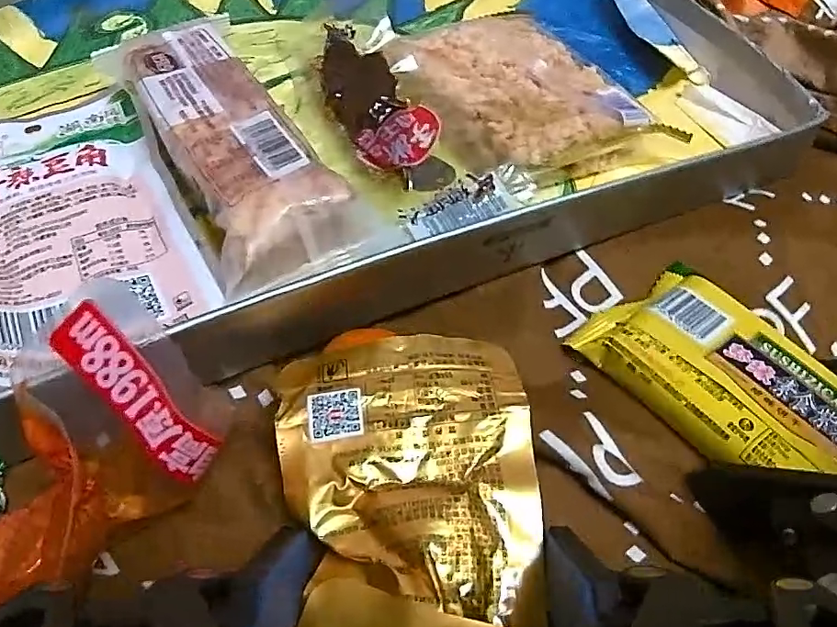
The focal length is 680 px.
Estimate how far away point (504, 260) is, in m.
0.20
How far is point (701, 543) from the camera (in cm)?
15.8
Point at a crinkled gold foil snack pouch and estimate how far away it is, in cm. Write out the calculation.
Location: (407, 437)
Edge pixels: (287, 499), (535, 469)
Size in pixels = sqrt((535 - 287)^2 + (499 - 469)^2) = 250 px
True size ≈ 5.5 cm
Depth = focal length * true size / size in pixels = 680 * 5.5 / 250 = 15.0 cm
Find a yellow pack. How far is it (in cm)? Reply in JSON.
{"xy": [733, 386], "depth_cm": 17.4}
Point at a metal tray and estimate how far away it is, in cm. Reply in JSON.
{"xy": [294, 317], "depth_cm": 17.6}
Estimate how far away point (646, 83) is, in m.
0.29
